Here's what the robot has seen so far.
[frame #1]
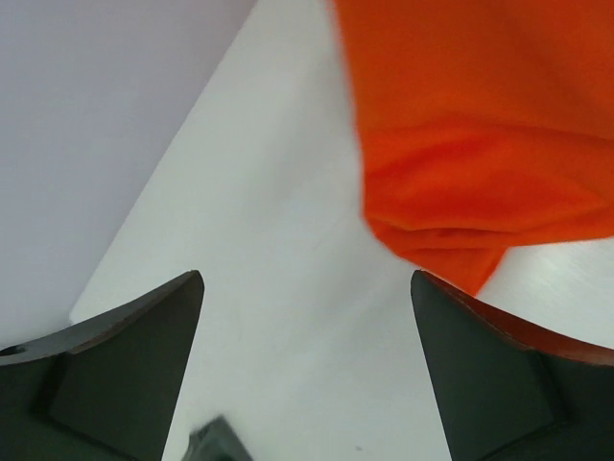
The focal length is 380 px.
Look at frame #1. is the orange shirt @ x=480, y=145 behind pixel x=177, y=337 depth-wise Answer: Yes
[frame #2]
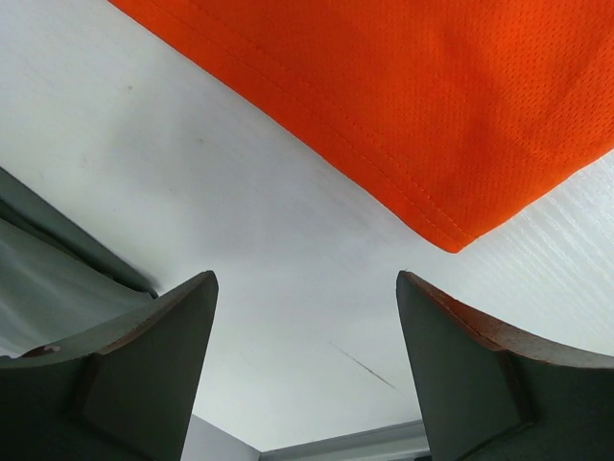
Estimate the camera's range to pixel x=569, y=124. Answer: From where the picture was taken, pixel x=569, y=124 is about 10.6 cm away.
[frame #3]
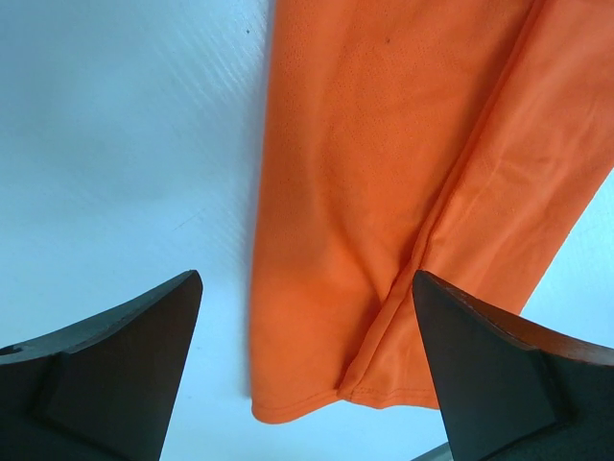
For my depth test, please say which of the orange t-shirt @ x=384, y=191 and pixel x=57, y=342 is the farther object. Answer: Of the orange t-shirt @ x=384, y=191 and pixel x=57, y=342, the one with the larger depth is the orange t-shirt @ x=384, y=191.
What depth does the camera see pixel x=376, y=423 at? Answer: Pixel x=376, y=423 sits 32.0 cm from the camera.
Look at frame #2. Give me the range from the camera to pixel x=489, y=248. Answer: The range from the camera to pixel x=489, y=248 is 15.7 cm.
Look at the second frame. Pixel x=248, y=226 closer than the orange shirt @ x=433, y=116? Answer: No
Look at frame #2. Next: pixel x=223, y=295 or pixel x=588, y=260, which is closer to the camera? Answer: Of pixel x=223, y=295 and pixel x=588, y=260, the shallower in depth is pixel x=588, y=260.
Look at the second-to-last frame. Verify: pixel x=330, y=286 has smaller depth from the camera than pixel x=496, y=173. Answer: No
